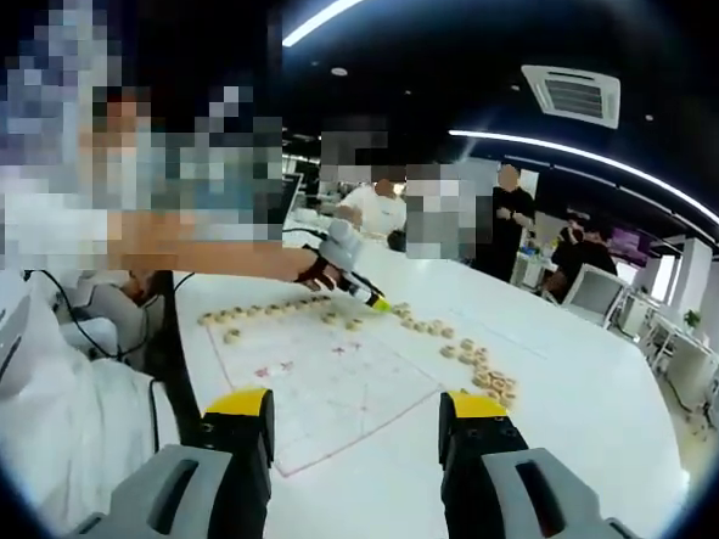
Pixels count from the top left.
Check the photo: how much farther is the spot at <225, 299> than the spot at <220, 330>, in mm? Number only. 92
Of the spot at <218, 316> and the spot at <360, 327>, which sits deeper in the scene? spot at <360, 327>
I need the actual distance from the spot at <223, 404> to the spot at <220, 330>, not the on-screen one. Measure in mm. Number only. 309
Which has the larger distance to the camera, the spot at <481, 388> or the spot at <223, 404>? spot at <481, 388>
